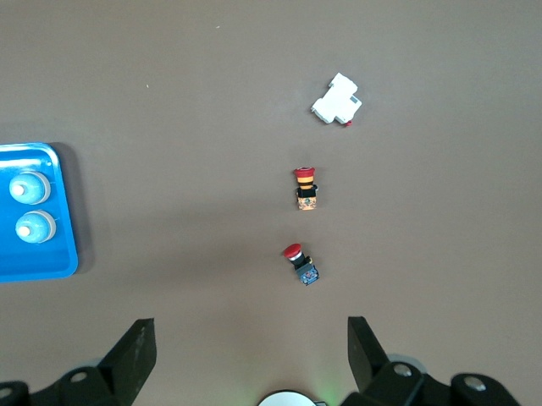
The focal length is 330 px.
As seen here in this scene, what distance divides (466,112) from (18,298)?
965 mm

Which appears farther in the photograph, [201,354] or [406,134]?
[201,354]

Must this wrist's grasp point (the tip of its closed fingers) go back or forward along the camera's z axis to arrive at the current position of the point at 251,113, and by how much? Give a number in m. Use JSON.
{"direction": "forward", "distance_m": 0.444}

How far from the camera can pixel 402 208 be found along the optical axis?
2.081ft

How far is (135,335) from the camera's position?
0.131m

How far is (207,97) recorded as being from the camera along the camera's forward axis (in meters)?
0.604

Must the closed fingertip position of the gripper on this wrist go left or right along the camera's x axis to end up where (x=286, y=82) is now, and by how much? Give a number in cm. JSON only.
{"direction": "right", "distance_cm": 3.6}

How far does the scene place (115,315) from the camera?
682 mm

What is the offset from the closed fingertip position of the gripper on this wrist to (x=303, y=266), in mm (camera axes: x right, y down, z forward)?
(69, 59, 466)

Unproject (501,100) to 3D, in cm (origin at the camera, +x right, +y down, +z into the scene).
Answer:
(42.0, -19.2, 59.6)

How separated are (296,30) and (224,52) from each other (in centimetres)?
13.5

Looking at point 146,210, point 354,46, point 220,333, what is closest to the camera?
point 354,46

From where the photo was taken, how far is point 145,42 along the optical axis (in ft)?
1.933

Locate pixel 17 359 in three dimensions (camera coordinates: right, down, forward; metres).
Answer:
(-0.552, 0.337, 0.703)

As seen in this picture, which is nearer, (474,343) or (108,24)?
(108,24)

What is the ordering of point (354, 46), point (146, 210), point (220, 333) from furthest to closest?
point (220, 333)
point (146, 210)
point (354, 46)

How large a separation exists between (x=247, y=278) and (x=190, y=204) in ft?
0.618

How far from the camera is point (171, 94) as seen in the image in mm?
604

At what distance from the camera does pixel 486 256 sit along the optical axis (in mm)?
648

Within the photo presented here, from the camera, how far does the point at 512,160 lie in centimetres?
61.5

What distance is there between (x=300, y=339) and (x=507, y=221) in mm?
477

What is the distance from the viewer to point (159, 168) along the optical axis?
628mm

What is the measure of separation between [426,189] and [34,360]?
0.893 metres

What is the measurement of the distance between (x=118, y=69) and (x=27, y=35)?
17.3 centimetres

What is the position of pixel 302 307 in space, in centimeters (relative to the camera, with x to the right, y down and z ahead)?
(6.1, 21.2, 67.3)

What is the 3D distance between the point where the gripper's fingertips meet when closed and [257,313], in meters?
0.539

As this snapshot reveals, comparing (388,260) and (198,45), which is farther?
(388,260)
